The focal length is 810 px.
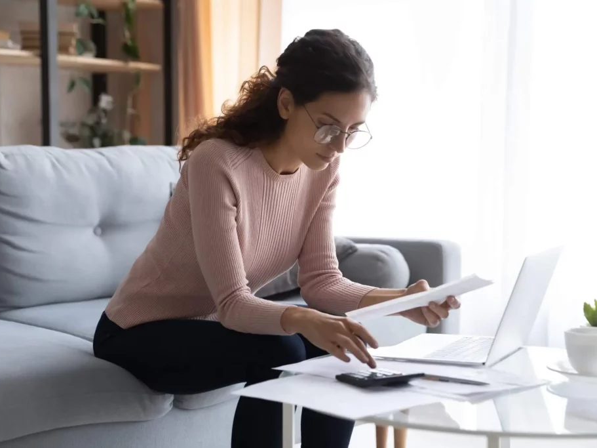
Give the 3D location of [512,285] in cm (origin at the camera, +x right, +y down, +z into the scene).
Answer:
(73, 21, 277)

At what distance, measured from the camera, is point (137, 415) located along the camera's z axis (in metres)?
1.47

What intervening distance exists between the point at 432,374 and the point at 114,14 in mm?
2803

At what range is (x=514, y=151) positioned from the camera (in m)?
2.74

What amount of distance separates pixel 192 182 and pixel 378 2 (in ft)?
5.99

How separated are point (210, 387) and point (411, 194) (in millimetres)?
1704

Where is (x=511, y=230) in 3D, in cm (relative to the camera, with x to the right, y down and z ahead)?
(73, 2, 278)

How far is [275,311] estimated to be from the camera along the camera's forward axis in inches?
49.6

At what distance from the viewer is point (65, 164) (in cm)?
209

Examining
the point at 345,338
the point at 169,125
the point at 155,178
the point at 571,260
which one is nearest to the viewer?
the point at 345,338

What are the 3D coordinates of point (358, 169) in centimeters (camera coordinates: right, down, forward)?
(23, -21, 308)

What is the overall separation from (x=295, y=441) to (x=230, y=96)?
5.47ft

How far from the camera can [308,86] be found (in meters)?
1.38

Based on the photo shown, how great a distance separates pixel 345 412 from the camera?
932 millimetres

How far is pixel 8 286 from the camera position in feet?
6.37

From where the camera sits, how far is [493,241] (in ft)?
9.25

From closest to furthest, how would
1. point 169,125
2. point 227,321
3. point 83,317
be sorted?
point 227,321
point 83,317
point 169,125

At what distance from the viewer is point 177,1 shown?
3.35 m

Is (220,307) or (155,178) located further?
(155,178)

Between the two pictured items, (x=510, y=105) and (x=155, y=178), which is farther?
(x=510, y=105)

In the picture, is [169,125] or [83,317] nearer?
[83,317]

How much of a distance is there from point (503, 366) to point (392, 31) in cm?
195

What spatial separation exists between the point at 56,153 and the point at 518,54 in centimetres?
155
